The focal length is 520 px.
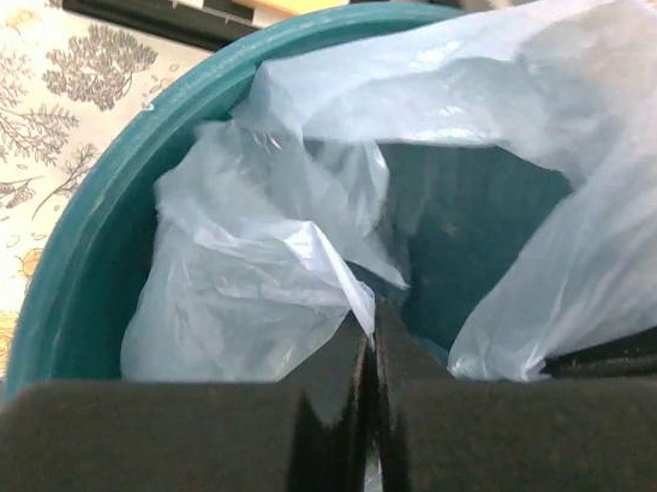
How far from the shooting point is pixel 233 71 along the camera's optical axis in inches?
5.63

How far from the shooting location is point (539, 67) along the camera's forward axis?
0.477 ft

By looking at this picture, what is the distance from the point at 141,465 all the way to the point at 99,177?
0.113 m

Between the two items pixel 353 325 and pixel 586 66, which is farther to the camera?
pixel 586 66

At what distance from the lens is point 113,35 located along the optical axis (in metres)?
0.384

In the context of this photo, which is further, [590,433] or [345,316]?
[345,316]

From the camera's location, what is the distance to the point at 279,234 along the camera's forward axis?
14.0 cm

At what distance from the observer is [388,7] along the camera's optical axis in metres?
0.155

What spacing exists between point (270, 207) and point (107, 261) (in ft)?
0.145

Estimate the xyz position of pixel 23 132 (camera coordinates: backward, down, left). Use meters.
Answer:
(-0.365, -0.076, 0.203)

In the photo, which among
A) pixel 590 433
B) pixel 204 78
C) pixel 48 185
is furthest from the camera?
pixel 48 185

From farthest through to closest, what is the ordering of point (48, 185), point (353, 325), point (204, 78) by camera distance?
point (48, 185) > point (204, 78) > point (353, 325)

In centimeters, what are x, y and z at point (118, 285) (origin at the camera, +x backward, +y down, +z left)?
(-14.9, 1.1, 5.8)

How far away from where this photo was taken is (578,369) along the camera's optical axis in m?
0.143

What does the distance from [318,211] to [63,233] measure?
6.3 centimetres

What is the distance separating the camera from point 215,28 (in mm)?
371

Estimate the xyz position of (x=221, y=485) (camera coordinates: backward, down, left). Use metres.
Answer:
(-0.031, 0.014, 0.006)

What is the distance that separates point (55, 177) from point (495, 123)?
0.325 metres

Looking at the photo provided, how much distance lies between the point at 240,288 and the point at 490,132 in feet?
0.278

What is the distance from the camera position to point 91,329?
5.63 inches

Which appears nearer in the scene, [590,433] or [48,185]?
[590,433]

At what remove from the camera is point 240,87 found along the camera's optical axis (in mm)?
147

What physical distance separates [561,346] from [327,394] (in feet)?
0.326
